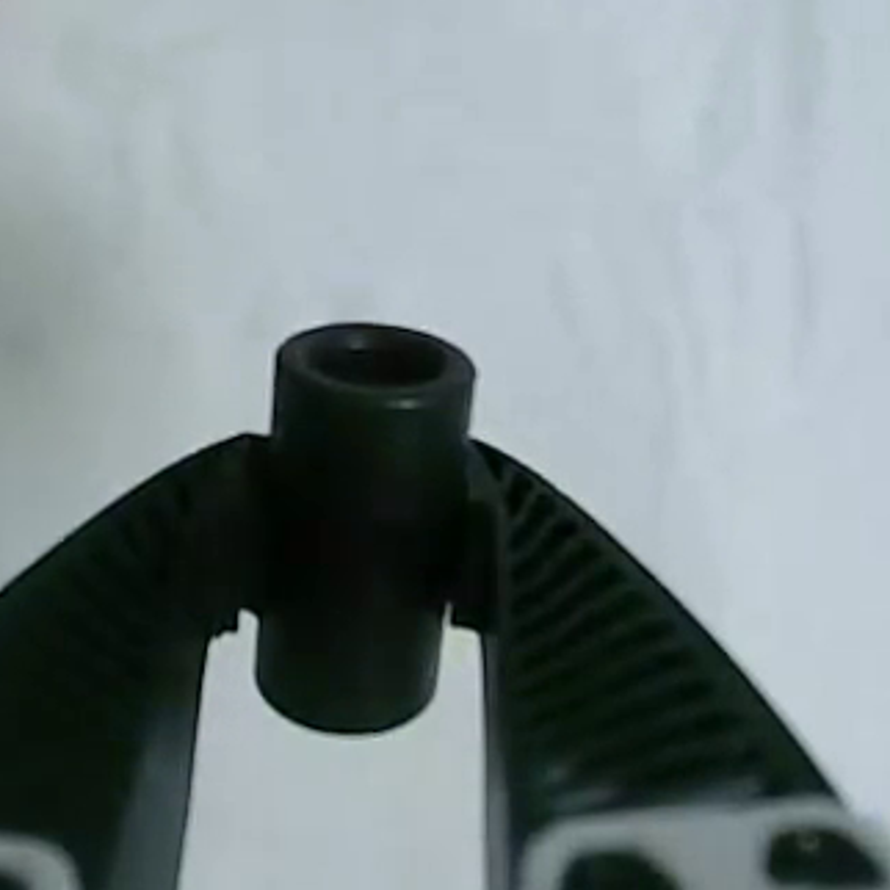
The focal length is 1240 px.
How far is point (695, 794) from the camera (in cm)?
8.5
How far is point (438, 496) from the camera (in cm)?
12.6
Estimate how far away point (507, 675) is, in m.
0.10
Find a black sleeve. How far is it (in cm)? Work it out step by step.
Pixel: (366, 468)
Endpoints: (336, 734), (382, 327)
Apparent size = sqrt((382 - 336)^2 + (734 - 327)^2) = 410 px
Physical size: about 4.3 cm
Distance = focal length * physical size / apparent size = 1240 * 4.3 / 410 = 13.0 cm
